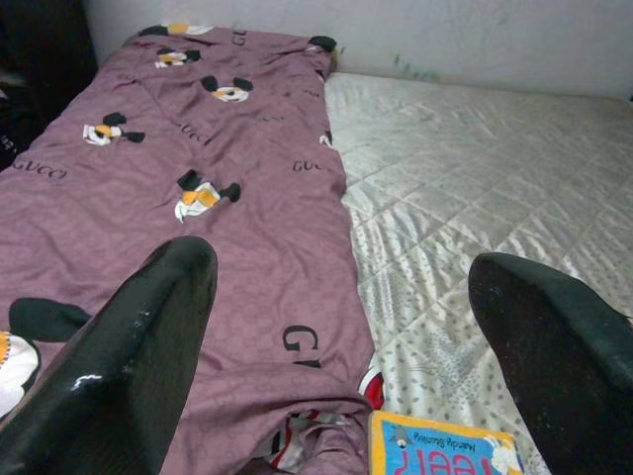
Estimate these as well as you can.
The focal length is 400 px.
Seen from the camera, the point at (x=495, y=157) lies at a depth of 968 mm.
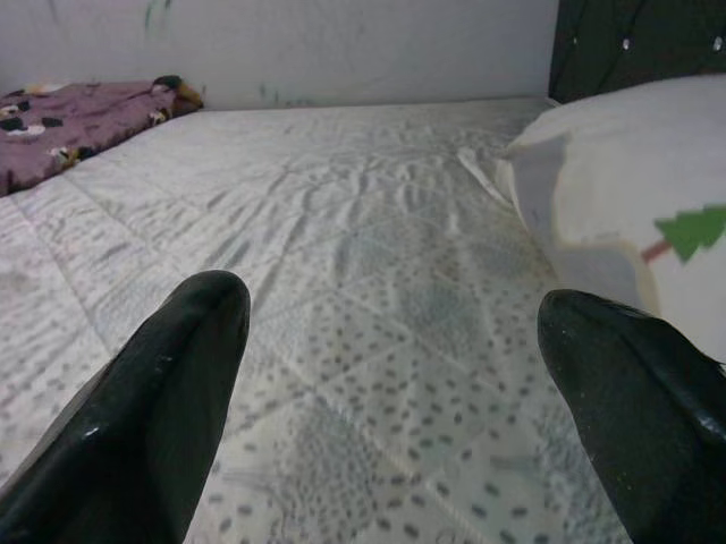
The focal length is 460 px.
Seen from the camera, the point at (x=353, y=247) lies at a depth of 547 mm.
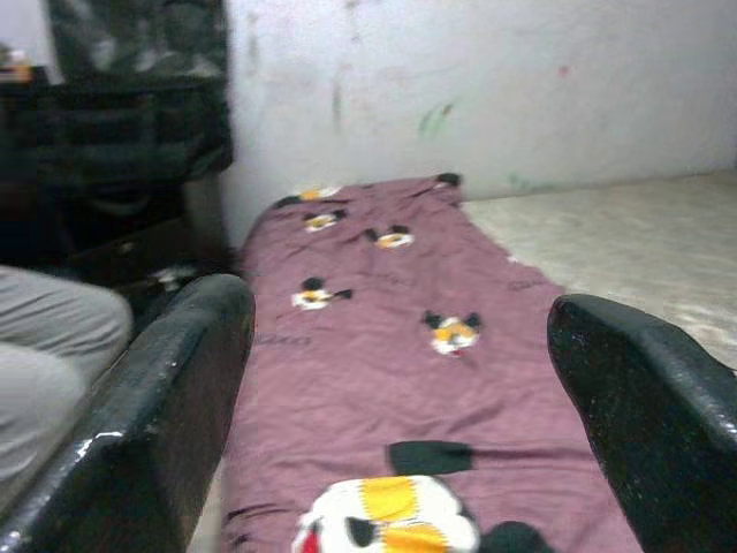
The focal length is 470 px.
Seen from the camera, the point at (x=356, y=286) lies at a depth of 998 mm.
